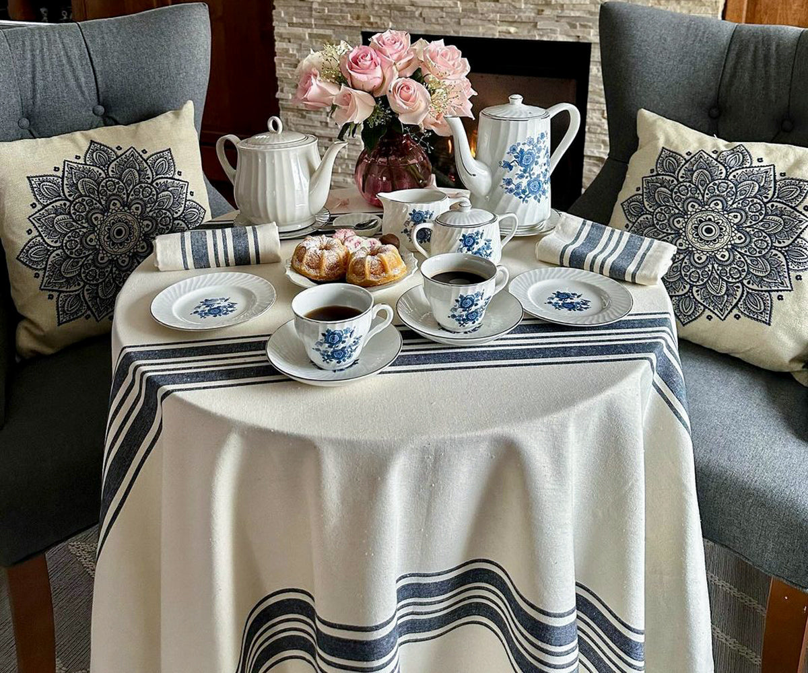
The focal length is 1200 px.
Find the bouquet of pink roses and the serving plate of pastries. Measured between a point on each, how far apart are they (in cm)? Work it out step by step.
Bouquet of pink roses: pixel (386, 85), depth ≈ 167.3 cm
Serving plate of pastries: pixel (351, 261), depth ≈ 153.0 cm
Offset across the image ≈ 25.9 cm
Depth offset = 167.3 - 153.0 = 14.3 cm
Distance = √(offset across the image² + depth offset²) = √(25.9² + 14.3²) = 29.6 cm
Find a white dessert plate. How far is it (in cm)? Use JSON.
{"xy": [310, 282], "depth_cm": 153.0}
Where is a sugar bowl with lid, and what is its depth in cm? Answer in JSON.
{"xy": [467, 232], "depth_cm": 151.4}
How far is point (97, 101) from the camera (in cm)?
196.6
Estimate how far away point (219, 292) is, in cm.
153.0
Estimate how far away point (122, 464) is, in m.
1.407
